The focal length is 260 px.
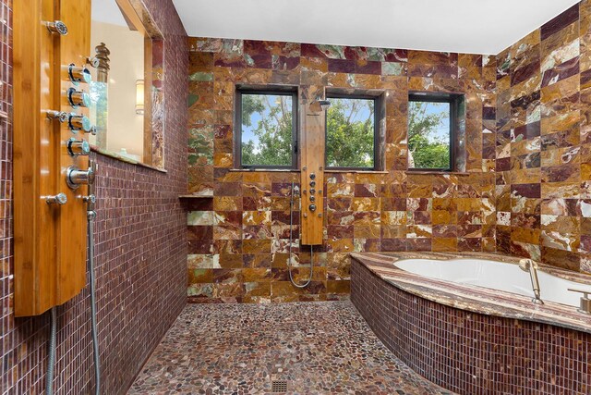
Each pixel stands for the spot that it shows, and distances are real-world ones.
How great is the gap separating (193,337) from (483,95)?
3.39 m

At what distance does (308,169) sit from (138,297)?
63.2 inches

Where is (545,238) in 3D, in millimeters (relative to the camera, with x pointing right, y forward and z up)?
(2083, 2182, -339)

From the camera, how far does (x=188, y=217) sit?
2.41 m

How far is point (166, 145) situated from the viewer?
1912 mm

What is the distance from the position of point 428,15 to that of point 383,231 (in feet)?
6.10

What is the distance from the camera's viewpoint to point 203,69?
2404 millimetres

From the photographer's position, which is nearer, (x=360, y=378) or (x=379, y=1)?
(x=360, y=378)

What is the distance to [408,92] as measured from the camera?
261cm

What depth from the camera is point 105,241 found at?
116 cm

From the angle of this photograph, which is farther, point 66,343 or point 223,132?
point 223,132

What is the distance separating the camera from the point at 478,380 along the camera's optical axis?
51.7 inches

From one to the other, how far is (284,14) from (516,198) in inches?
103

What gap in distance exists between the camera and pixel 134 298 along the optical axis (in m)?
1.44

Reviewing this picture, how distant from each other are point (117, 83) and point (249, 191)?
124 cm

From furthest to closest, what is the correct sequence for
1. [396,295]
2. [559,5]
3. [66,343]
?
[559,5] > [396,295] > [66,343]

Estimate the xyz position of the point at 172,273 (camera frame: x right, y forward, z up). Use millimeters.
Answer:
(-960, 2037, -590)

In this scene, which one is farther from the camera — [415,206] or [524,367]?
[415,206]

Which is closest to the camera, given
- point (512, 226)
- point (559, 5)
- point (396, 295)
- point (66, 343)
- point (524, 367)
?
point (66, 343)

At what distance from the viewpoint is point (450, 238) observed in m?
2.62

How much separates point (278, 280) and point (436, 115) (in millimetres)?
2357

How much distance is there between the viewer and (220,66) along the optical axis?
2.41m

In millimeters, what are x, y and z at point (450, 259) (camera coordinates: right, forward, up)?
(1393, 2355, -557)
